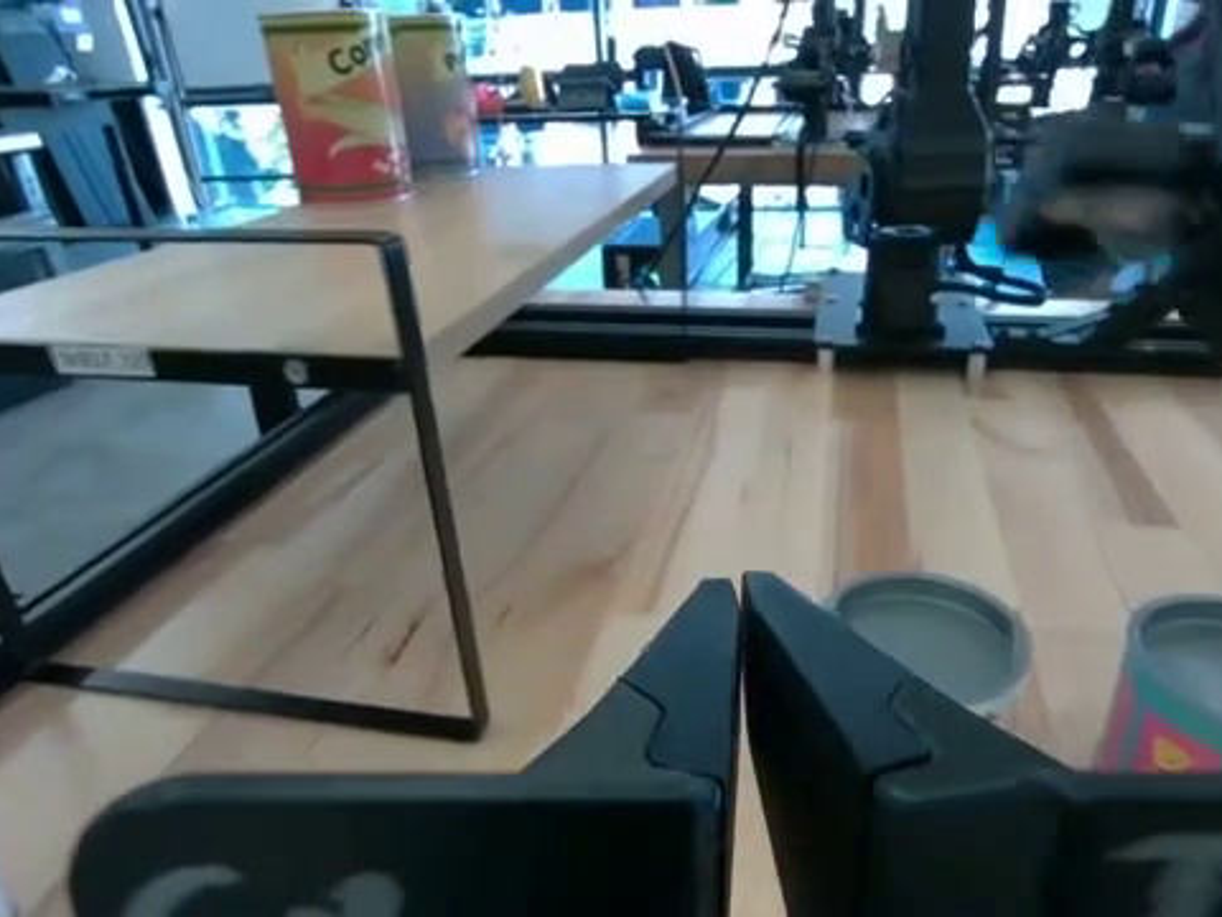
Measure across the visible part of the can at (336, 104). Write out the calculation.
Actual size ≈ 6.2 cm
Edges: (284, 114), (397, 94)
Size in pixels = √((397 − 284)² + (114 − 94)²) = 115 px
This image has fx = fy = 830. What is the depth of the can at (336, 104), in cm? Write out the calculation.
Distance from the camera = focal length × actual size / size in pixels = 830 × 6.2 / 115 = 44.7 cm
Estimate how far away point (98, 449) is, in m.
2.534
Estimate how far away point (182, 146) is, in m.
3.717
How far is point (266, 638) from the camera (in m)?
0.363
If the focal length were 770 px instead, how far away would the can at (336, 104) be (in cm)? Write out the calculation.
Distance from the camera = focal length × actual size / size in pixels = 770 × 6.2 / 115 = 41.5 cm
